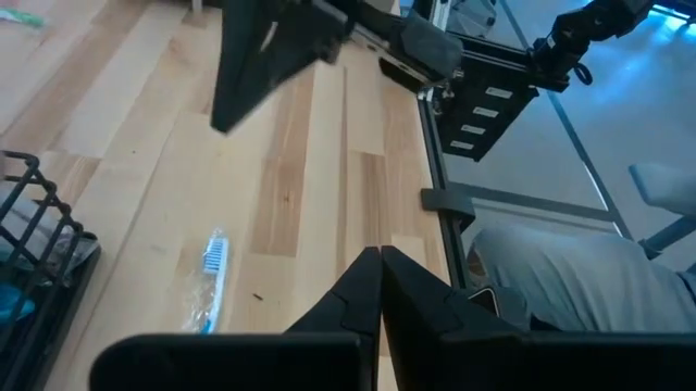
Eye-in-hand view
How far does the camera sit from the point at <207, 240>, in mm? 285mm
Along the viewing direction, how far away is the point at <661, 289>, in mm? 613mm
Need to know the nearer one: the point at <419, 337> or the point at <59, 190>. The point at <419, 337>
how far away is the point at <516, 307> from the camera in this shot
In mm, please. 258mm
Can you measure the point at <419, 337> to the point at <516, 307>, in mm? 225mm
